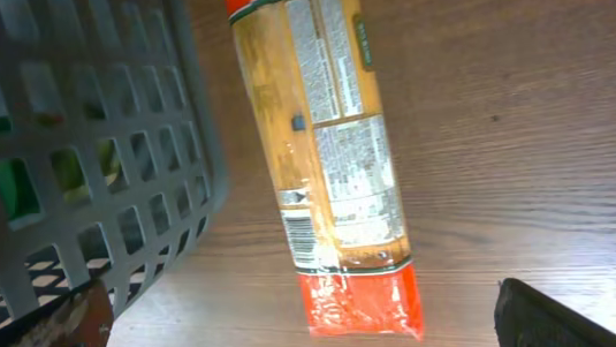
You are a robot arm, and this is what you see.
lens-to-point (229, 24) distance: 26.8 cm.
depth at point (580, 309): 23.8 cm.
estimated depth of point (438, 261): 26.2 cm.
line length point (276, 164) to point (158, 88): 8.8 cm.
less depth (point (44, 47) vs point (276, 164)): Point (44, 47).
